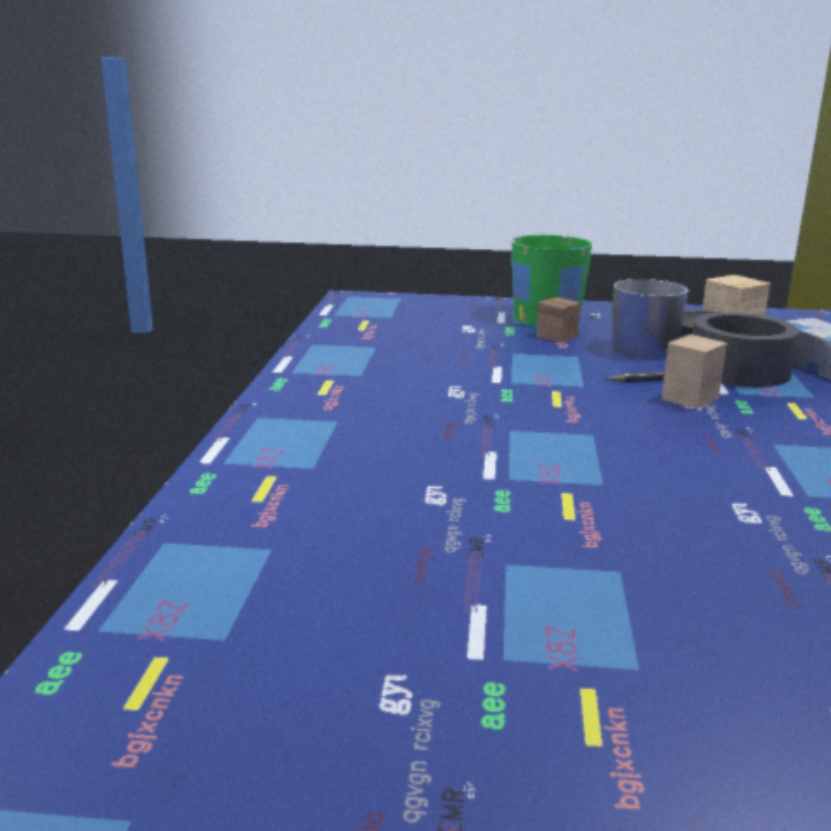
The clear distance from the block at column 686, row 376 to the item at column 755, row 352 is 42 mm.
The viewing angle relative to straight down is 68 deg.
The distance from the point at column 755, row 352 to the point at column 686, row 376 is 95 mm.
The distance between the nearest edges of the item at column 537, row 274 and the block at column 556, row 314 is 12 mm.
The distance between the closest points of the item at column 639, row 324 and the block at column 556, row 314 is 41 mm.
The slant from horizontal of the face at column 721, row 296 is 90 deg.
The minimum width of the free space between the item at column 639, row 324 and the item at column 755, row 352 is 17 mm.
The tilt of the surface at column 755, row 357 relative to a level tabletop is 90 deg.
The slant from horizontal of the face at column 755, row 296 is 89 deg.
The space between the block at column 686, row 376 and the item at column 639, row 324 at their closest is 85 mm.
